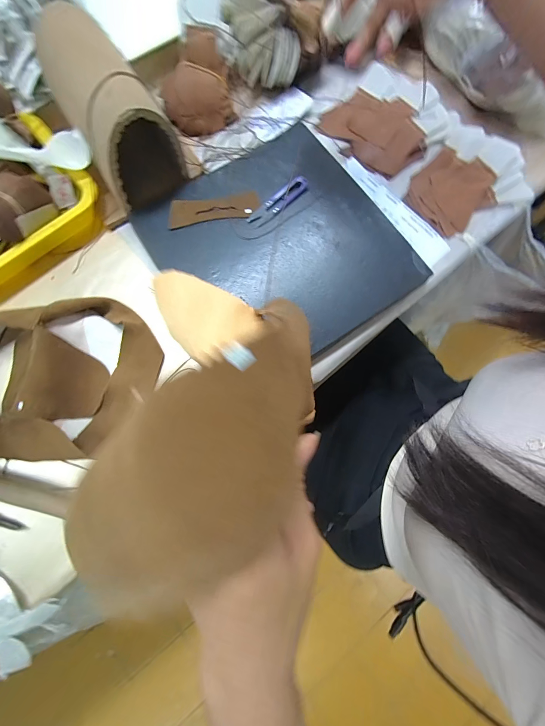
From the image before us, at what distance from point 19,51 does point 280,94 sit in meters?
0.355

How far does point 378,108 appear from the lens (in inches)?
17.92

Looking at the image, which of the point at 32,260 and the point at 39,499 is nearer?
the point at 39,499

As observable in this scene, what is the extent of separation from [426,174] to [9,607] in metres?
0.772

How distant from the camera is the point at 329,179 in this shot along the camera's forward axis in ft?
1.373

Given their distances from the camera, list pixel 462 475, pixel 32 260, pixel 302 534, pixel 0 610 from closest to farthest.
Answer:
pixel 302 534 → pixel 462 475 → pixel 0 610 → pixel 32 260

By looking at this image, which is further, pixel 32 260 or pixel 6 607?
pixel 32 260

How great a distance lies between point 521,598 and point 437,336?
108.8 cm

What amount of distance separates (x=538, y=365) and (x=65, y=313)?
0.490m

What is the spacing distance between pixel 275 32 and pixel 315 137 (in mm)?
153

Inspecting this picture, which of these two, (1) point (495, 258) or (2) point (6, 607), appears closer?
(2) point (6, 607)

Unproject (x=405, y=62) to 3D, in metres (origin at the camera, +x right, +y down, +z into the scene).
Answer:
(0.222, -0.501, 0.480)

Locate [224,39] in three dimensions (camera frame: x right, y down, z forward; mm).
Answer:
(-68, -457, 405)

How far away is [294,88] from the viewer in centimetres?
45.7

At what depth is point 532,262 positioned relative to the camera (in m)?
0.510

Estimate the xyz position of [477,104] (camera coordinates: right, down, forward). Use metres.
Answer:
(0.323, -0.408, 0.452)

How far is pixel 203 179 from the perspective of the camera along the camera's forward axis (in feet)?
1.391

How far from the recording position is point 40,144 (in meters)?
0.403

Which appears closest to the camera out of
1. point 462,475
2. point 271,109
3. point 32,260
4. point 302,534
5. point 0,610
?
point 302,534

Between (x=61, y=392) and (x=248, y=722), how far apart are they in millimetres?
351

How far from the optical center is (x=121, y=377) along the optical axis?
365 mm

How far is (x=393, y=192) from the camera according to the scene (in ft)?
1.444

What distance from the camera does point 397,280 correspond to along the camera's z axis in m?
0.392
